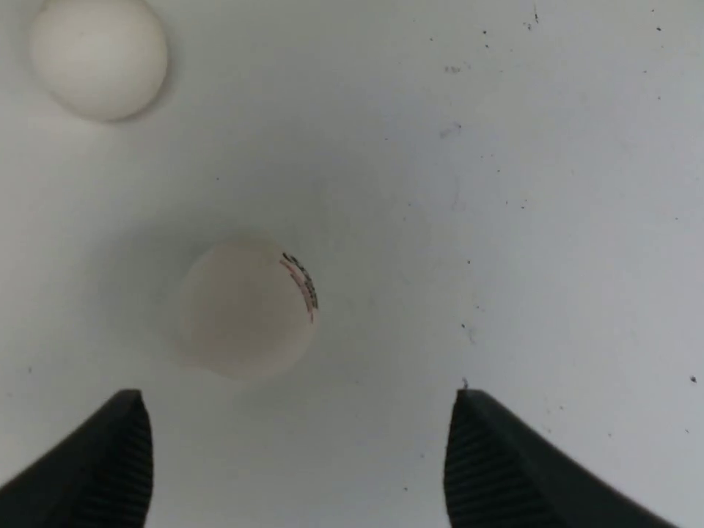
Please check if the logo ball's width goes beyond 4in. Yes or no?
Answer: no
